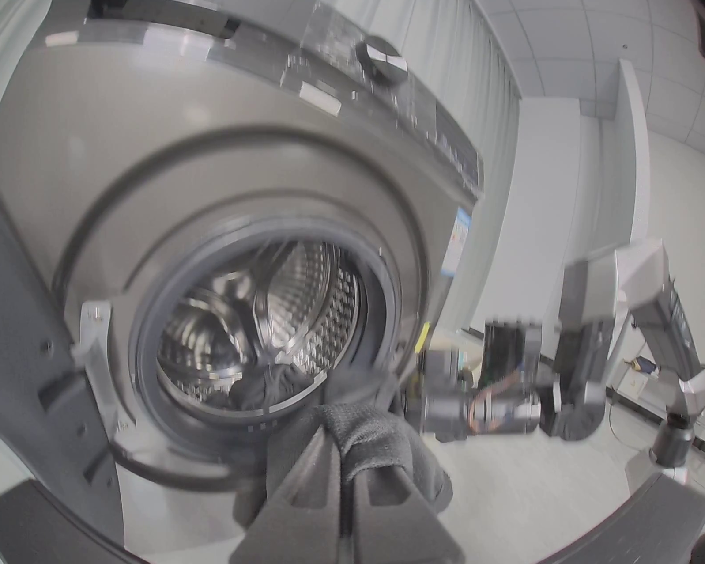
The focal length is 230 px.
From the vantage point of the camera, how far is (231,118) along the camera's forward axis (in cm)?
13.2

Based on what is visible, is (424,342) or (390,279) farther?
(424,342)

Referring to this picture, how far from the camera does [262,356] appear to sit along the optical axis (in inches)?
21.58

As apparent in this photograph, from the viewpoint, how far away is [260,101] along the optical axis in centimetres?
13.8

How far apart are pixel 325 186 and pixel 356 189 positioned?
0.038m

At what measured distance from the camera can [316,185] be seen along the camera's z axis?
0.665 feet

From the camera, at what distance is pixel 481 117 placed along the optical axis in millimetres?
1392

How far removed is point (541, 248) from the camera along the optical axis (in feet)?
6.222

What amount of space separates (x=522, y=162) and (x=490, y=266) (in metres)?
1.214

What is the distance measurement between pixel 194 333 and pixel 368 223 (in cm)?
44.4

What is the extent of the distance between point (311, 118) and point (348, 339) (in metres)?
0.344

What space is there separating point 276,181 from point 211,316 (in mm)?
391

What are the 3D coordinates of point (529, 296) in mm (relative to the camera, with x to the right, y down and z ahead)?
(1771, 116, 1968)

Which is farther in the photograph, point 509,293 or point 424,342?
point 509,293

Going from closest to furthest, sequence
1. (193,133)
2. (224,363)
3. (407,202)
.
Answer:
(193,133)
(407,202)
(224,363)

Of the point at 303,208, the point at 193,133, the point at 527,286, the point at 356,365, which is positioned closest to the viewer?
the point at 193,133

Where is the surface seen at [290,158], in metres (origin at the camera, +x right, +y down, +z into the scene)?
(-0.051, -0.106, 0.179)

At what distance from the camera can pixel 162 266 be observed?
137 millimetres

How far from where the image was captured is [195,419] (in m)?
0.224

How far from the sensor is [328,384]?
38.4cm

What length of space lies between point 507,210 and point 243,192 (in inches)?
106.38

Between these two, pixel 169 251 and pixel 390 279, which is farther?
pixel 390 279

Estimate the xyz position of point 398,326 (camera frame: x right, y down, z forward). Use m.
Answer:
(0.074, 0.071, 0.358)
